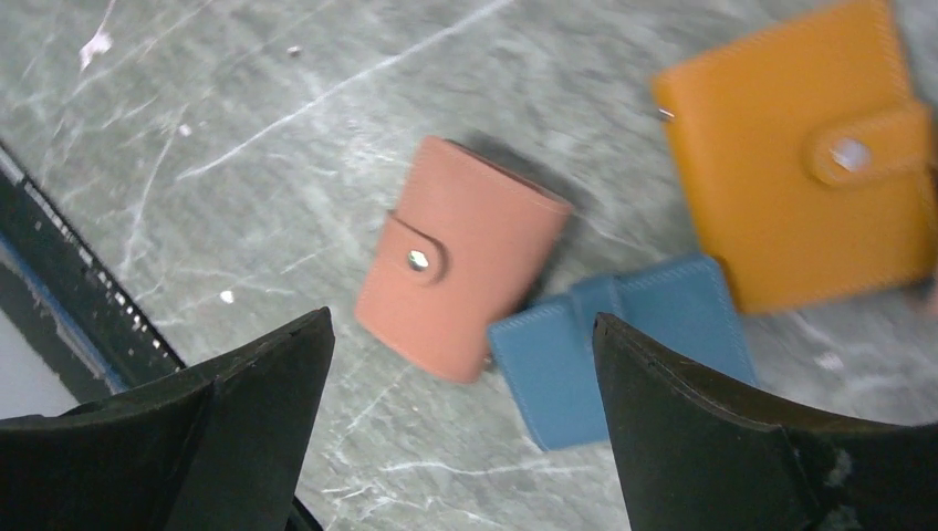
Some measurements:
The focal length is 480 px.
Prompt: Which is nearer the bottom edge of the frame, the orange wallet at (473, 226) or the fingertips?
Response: the fingertips

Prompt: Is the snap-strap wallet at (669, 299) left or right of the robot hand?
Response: right

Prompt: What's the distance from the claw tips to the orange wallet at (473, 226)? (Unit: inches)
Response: 3.0

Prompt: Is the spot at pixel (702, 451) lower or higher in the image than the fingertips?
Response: lower

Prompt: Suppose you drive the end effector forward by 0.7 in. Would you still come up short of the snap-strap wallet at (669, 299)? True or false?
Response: true

